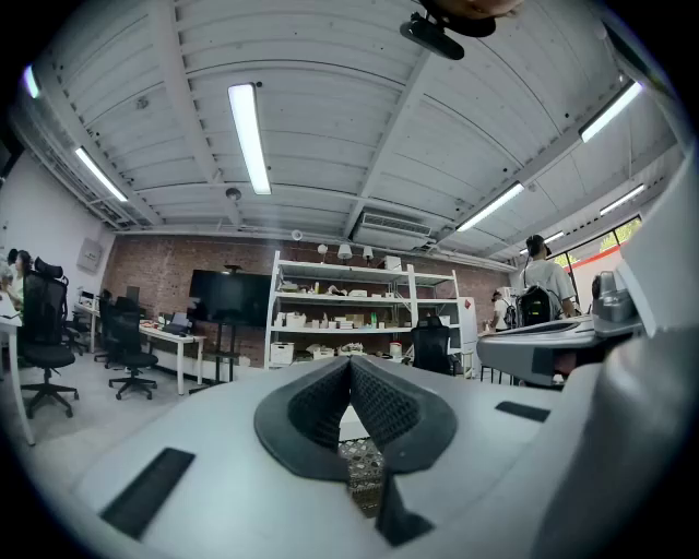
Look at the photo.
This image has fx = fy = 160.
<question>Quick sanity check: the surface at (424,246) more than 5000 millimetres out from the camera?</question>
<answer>no</answer>
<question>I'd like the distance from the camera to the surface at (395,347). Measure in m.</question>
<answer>That's 2.181 metres.</answer>
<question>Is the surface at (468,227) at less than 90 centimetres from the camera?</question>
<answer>no</answer>
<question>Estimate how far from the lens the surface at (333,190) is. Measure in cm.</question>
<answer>Its depth is about 220.4 centimetres.</answer>
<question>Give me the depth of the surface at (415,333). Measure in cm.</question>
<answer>Its depth is about 207.7 centimetres.</answer>
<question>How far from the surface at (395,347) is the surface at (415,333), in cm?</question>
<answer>They're about 35.0 centimetres apart.</answer>
